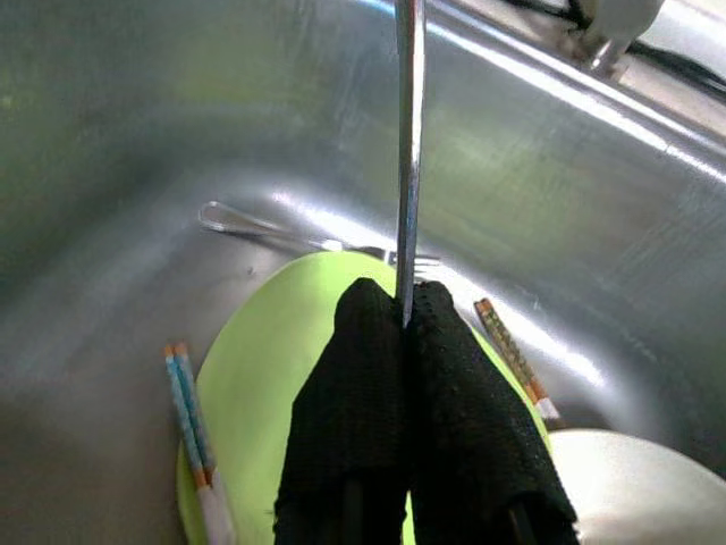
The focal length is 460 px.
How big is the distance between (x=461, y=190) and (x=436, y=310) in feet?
0.817

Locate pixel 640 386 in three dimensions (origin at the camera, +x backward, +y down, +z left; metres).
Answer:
(-0.333, 0.087, -0.207)

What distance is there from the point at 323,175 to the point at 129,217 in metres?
0.133

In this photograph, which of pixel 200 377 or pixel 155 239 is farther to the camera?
pixel 155 239

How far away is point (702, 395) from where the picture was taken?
0.307m

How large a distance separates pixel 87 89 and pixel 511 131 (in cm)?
23.4

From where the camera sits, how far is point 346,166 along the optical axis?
1.078 feet

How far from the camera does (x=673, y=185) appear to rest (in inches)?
10.56

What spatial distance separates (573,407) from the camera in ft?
1.100

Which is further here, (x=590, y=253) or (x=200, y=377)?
(x=590, y=253)

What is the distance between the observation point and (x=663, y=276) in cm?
30.2

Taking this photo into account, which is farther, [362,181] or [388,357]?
[362,181]

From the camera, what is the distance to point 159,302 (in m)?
0.296

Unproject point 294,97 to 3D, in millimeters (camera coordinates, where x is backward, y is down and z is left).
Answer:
(-294, -111, 43)

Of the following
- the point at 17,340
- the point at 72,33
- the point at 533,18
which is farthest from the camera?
the point at 533,18

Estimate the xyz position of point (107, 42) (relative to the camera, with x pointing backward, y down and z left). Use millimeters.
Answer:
(-216, -108, 122)

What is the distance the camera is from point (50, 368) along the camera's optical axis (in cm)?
24.3

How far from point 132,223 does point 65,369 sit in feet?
0.310

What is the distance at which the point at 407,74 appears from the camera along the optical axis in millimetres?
75

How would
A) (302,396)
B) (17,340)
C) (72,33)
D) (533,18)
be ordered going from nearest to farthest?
(302,396) → (72,33) → (17,340) → (533,18)

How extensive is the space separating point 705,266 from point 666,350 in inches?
2.76

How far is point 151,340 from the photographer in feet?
0.916

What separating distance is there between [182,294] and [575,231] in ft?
0.885
